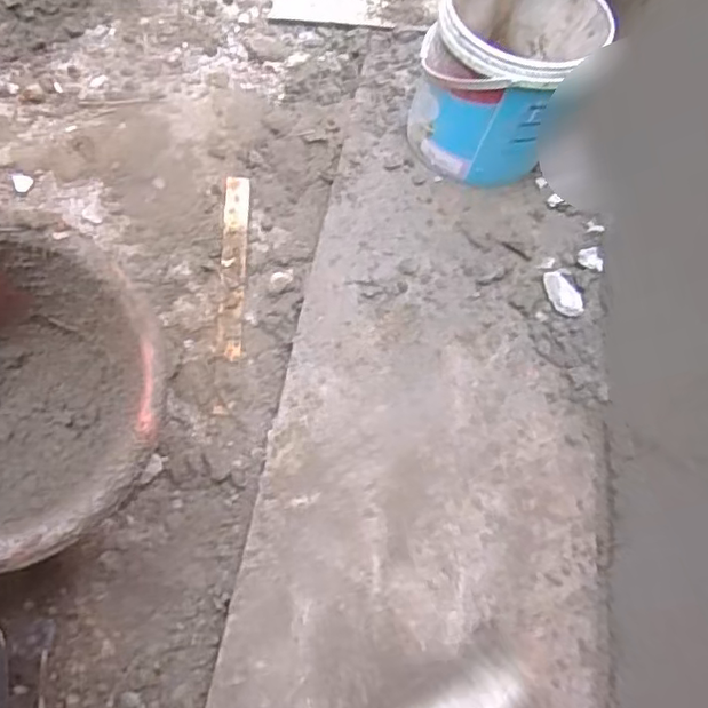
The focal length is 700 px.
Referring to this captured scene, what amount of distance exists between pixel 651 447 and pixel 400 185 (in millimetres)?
387

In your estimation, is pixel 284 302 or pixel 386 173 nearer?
pixel 284 302

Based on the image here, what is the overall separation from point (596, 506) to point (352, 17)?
72.0 cm

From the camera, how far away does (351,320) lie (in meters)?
0.754

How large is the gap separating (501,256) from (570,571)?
330 mm

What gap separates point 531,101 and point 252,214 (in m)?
0.337

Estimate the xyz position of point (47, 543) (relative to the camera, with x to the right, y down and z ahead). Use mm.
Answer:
(-217, 132, 480)

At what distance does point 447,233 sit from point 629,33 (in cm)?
40.3

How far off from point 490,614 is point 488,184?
1.596 feet

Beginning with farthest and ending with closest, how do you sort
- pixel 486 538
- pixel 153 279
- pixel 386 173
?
pixel 386 173 → pixel 153 279 → pixel 486 538

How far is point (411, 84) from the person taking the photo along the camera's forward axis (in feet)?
3.071

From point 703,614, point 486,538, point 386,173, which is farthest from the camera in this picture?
point 386,173

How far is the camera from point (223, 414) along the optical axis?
0.735 metres

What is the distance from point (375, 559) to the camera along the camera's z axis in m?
0.656

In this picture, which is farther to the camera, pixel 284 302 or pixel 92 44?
pixel 92 44

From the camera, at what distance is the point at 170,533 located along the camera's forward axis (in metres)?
0.668

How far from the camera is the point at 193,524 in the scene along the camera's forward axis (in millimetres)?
673

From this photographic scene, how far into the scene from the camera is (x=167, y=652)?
623mm

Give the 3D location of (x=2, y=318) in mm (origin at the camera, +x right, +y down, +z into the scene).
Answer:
(-348, -35, 645)

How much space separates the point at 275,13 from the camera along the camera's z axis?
38.12 inches

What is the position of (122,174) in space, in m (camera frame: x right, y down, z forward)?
(-0.282, -0.219, 0.797)

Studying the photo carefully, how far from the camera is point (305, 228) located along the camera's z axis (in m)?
0.845

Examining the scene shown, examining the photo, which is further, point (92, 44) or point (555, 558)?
point (92, 44)
